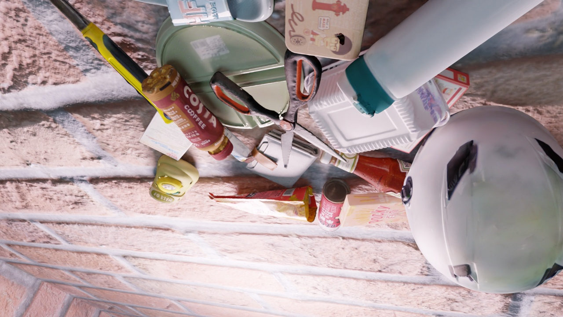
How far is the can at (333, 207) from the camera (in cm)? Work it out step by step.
Edge pixels: (340, 179), (324, 229)
Actual span ≈ 10.6 cm
Span in the image = √((340 − 324)² + (229 − 179)²) = 52 px
Focal length ≈ 400 px
Distance from the camera = focal length × actual span / span in the image = 400 × 10.6 / 52 = 81.5 cm
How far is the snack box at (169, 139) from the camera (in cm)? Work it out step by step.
Edge pixels: (147, 126), (187, 150)
Actual span ≈ 8.6 cm
Span in the image = √((187 − 147)² + (150 − 126)²) = 47 px
Distance from the camera = focal length × actual span / span in the image = 400 × 8.6 / 47 = 73.2 cm
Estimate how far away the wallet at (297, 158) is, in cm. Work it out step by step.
Edge pixels: (257, 145), (307, 170)
Actual span ≈ 10.1 cm
Span in the image = √((307 − 257)² + (170 − 145)²) = 56 px
Distance from the camera = focal length × actual span / span in the image = 400 × 10.1 / 56 = 72.1 cm
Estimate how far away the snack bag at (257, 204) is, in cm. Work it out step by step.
Edge pixels: (209, 193), (317, 208)
Actual span ≈ 22.7 cm
Span in the image = √((317 − 209)² + (208 − 193)²) = 109 px
Distance from the camera = focal length × actual span / span in the image = 400 × 22.7 / 109 = 83.3 cm
